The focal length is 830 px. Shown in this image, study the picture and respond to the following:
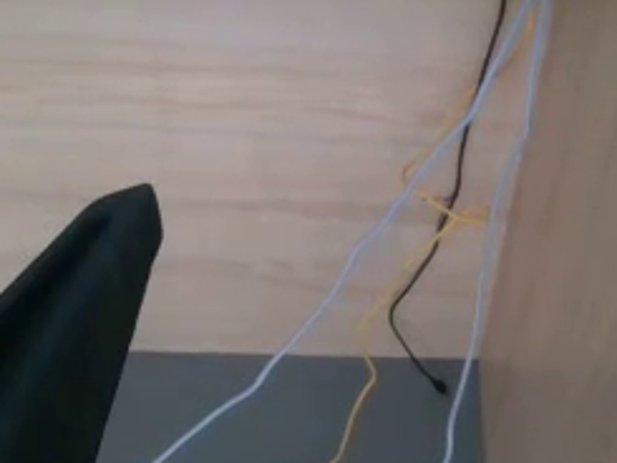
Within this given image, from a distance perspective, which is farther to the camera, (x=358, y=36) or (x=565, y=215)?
(x=358, y=36)

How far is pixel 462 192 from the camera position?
1.028m

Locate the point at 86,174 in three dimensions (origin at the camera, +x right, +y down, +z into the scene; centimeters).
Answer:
(-26.4, -6.8, 107.8)

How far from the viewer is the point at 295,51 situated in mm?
916

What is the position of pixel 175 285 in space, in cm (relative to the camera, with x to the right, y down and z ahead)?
(-18.0, 7.7, 121.5)

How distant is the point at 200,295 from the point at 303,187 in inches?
10.59

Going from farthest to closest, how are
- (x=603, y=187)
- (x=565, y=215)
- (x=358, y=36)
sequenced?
(x=358, y=36) → (x=565, y=215) → (x=603, y=187)

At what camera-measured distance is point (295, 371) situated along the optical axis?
128.5 centimetres

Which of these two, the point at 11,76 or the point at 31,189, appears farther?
the point at 31,189

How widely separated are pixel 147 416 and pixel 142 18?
1.982ft

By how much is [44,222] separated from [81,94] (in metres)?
0.231

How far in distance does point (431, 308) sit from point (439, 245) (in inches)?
5.13

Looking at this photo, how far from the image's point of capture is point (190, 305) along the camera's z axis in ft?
4.084

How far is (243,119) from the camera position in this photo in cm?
99.0

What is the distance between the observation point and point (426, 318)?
1211mm

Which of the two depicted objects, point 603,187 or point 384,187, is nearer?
point 603,187

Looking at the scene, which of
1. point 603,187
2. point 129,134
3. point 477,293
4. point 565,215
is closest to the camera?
point 603,187

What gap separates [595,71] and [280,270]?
1.973 ft

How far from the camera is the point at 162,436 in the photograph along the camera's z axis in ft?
4.053

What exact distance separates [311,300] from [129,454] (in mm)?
332

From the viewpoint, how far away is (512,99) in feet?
3.005

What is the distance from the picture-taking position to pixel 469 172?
3.288 ft

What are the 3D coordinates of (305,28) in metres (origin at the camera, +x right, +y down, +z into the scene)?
(0.002, -0.212, 0.896)
